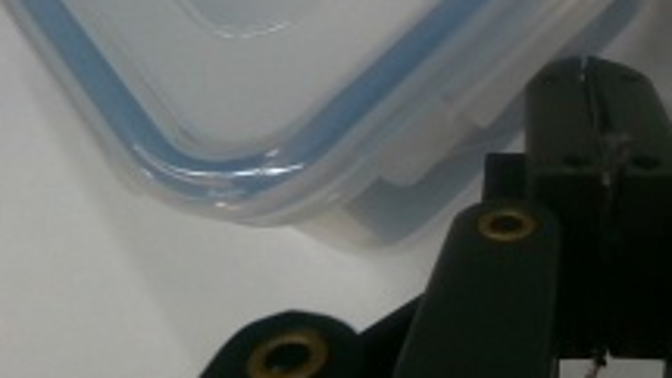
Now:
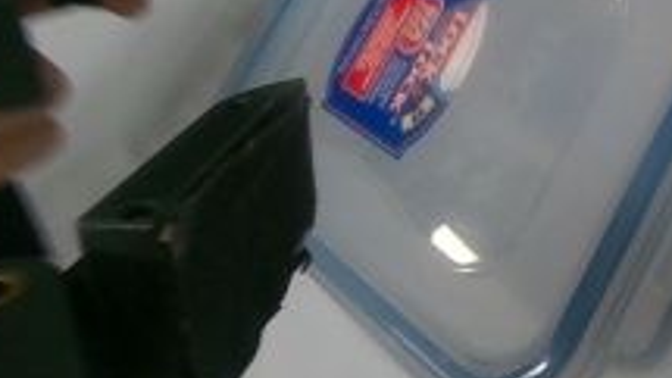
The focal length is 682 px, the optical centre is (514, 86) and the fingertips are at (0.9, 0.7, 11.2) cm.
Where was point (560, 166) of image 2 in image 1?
out of view
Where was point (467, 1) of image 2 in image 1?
out of view
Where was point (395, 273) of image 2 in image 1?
[117, 12]
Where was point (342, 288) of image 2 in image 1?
[31, 13]
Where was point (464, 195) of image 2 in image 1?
out of view
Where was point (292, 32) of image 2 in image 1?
out of view
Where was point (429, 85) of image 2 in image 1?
out of view
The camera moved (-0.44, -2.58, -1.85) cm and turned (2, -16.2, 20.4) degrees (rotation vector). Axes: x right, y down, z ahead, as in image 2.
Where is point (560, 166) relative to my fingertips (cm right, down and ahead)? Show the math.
Match in image 1: out of view, so can't triangulate
Depth by eye ≈ 11.0 cm
Right of the camera = (x − centre x) × depth / focal length = (560 − 514) × 11.0 / 682 = 0.7 cm
Down from the camera = (y − centre y) × depth / focal length = (166 − 86) × 11.0 / 682 = 1.3 cm
Offset = (right, down, depth) − fingertips = (0.7, 1.3, 11.0) − (0.9, 0.7, 11.2) = (-0.2, 0.6, -0.2) cm
Is that point where the fingertips would close? yes
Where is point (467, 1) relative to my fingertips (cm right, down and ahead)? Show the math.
Match in image 1: out of view, so can't triangulate
Depth by eye ≈ 13.5 cm
Right of the camera = (x − centre x) × depth / focal length = (467 − 514) × 13.5 / 682 = -0.9 cm
Down from the camera = (y − centre y) × depth / focal length = (1 − 86) × 13.5 / 682 = -1.7 cm
Offset = (right, down, depth) − fingertips = (-0.9, -1.7, 13.5) − (0.9, 0.7, 11.2) = (-1.8, -2.4, 2.3) cm
Is that point where the fingertips would close? no
